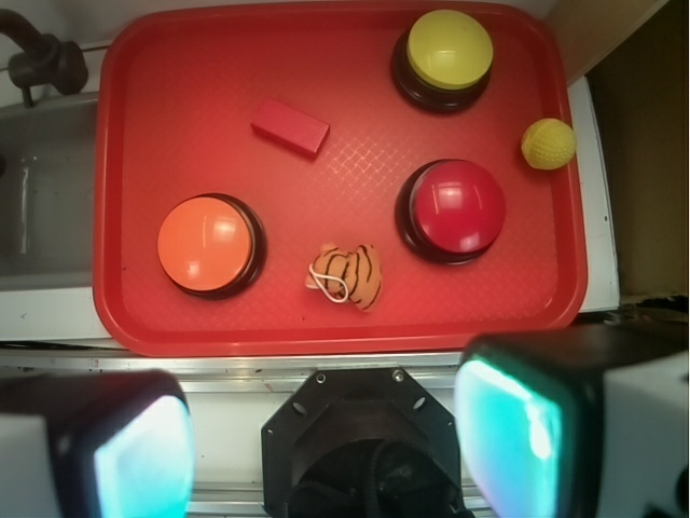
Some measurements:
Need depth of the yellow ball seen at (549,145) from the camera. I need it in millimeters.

275 millimeters

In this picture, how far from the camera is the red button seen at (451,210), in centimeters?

26.7 centimeters

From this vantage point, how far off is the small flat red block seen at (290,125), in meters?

0.290 meters

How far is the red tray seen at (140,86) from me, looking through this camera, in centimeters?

30.4 centimeters

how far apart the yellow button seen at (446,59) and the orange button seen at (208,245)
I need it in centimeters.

23.4 centimeters

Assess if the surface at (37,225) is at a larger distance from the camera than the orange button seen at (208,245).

yes

